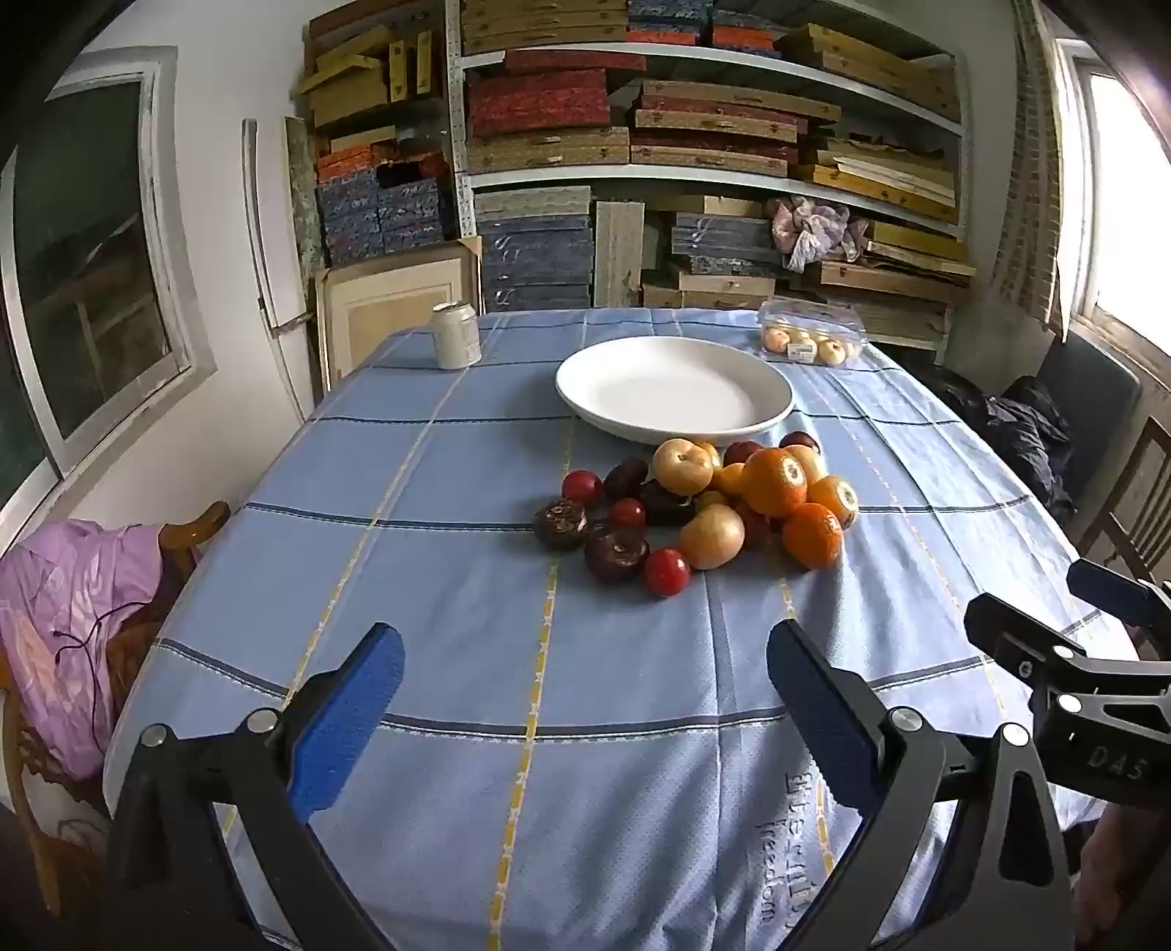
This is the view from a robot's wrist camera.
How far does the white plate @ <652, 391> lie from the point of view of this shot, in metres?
0.511 metres
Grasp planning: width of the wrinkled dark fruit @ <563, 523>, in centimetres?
3.9 centimetres
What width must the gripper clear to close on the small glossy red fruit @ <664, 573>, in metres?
0.028 metres
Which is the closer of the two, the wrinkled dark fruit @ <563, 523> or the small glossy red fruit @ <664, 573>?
The small glossy red fruit
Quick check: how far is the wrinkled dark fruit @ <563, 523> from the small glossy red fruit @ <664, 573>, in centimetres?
8.2 centimetres
